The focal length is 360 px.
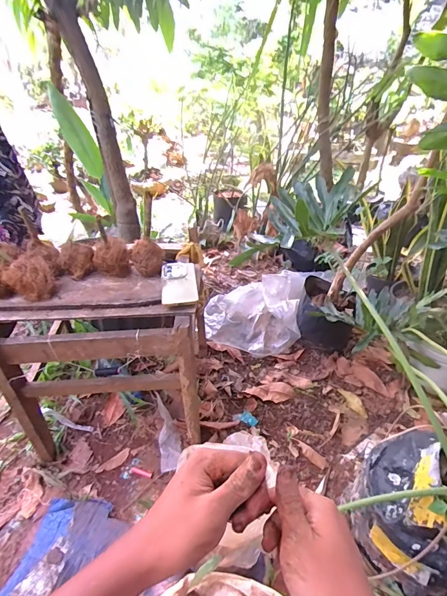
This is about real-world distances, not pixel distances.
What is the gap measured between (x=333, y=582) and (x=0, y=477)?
3.327 ft

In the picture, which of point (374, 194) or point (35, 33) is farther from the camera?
point (374, 194)

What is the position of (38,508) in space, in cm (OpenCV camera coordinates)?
(-45.5, 52.2, 86.3)

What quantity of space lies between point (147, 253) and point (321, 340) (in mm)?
735

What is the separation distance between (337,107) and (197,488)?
1.85 metres

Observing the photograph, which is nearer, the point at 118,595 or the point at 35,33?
the point at 118,595

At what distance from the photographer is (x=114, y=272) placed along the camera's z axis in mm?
833

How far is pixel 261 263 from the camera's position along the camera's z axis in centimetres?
196.3

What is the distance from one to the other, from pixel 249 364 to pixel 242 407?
20.7cm

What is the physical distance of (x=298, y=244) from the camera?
1841 mm

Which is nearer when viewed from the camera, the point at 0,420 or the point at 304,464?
the point at 304,464

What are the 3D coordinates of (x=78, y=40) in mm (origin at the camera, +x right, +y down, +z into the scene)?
(-414, -737, 1129)

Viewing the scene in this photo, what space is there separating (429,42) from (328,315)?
2.514ft

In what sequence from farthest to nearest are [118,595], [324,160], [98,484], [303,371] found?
[324,160] > [303,371] > [98,484] > [118,595]

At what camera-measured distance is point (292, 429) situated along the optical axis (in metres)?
1.00

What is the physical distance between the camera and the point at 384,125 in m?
2.27

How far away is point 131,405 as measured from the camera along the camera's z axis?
1.05 meters

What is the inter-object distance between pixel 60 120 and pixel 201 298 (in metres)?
0.88

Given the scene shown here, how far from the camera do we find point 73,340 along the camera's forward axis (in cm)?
74.3

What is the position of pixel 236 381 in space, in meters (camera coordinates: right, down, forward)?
(0.044, 0.278, 1.156)

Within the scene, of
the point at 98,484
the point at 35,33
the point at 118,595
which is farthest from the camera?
the point at 35,33

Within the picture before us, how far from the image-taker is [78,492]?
2.907 feet

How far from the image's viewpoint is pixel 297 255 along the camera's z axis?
1.88 m
